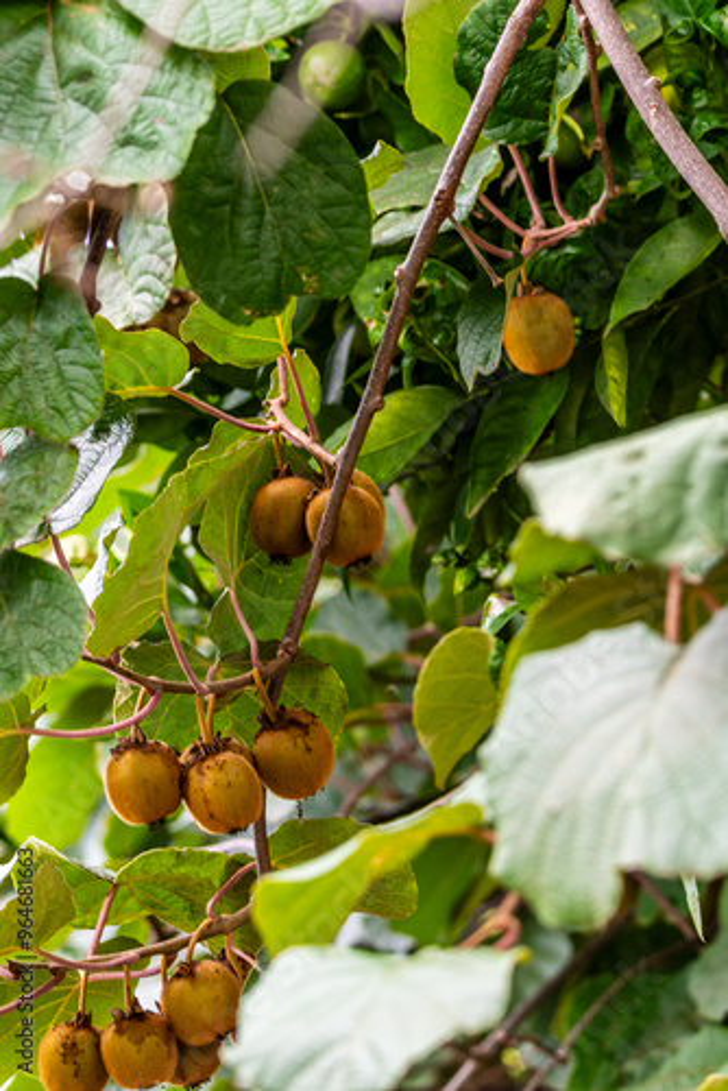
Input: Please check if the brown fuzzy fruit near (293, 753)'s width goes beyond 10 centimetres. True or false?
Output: False.
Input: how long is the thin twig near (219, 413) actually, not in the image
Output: ~6.6 centimetres.
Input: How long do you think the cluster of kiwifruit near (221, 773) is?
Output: ~13.0 centimetres.
